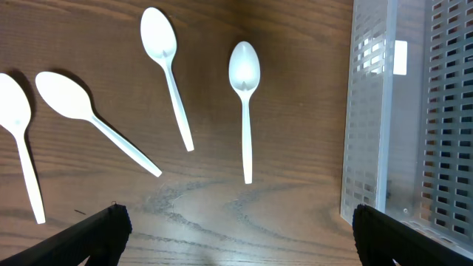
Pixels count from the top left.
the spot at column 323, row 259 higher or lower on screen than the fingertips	lower
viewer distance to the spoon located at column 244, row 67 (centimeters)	28.5
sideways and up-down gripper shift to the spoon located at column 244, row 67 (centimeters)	0.7 to the right, 1.7 up
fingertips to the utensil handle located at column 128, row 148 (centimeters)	22.5
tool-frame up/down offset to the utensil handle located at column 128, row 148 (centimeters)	6.8 down
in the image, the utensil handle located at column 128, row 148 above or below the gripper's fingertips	above
